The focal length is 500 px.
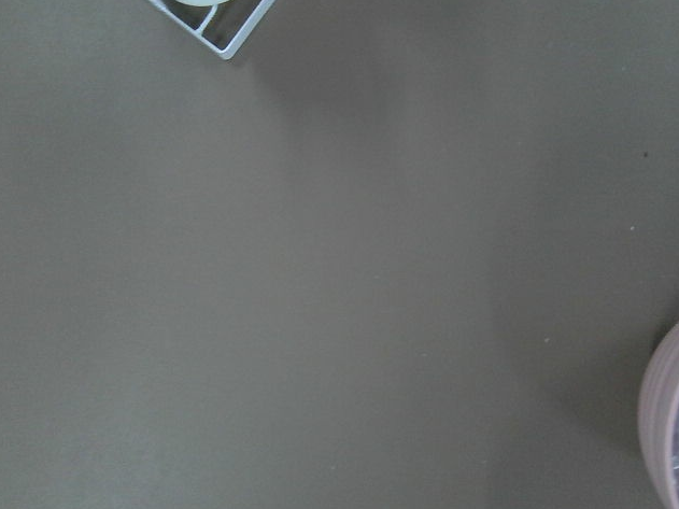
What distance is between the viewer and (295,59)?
37.2 cm

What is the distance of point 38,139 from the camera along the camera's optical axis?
15.03 inches

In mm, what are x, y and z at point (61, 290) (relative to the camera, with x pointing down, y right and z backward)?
(27, -213, -383)

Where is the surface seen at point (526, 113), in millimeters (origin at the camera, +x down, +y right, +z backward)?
(-103, 136, -366)

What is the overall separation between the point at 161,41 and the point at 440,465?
380 mm

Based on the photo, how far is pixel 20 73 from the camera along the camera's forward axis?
382mm

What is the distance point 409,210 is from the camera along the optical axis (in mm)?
370

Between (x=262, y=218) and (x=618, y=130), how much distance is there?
10.55 inches

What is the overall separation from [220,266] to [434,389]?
0.606 feet

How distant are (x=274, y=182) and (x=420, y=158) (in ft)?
0.358

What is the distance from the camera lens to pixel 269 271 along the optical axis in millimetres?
376

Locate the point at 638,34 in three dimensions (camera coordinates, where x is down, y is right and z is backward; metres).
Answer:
(-0.159, 0.216, -0.361)

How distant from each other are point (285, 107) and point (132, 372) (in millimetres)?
233

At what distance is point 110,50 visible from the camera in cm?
37.8

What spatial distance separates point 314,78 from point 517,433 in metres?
0.303

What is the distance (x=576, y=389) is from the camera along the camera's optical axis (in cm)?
36.8

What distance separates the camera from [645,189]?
363 millimetres

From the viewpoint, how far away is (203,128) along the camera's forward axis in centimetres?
37.6

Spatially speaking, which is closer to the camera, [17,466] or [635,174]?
[635,174]
